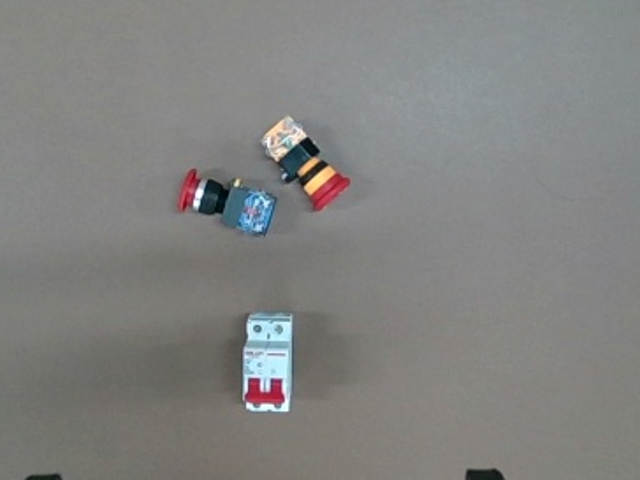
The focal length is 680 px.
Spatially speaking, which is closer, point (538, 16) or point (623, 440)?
point (538, 16)

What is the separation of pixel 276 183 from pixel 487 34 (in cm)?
21.5

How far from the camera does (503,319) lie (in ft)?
1.941

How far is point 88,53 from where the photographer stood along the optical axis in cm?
57.1

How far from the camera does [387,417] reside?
0.604 m

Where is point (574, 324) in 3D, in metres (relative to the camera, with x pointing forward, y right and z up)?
(0.591, 0.220, -0.073)

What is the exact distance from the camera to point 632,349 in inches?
23.33

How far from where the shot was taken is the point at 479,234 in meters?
0.584

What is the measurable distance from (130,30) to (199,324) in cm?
25.8

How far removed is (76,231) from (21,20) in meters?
0.184

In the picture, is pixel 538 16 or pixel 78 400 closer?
pixel 538 16

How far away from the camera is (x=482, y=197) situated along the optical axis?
0.580 metres

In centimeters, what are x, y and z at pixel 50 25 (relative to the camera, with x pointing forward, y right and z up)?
(56.9, -22.8, 18.2)

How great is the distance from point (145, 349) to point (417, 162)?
28.9cm

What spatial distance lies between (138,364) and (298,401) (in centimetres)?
14.6

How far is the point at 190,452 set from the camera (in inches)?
24.09

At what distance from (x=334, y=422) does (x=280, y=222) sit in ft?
0.607

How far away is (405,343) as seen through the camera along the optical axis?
1.956 feet

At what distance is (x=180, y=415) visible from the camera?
1.994ft

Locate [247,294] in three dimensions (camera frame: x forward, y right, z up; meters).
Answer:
(0.594, -0.064, -0.048)
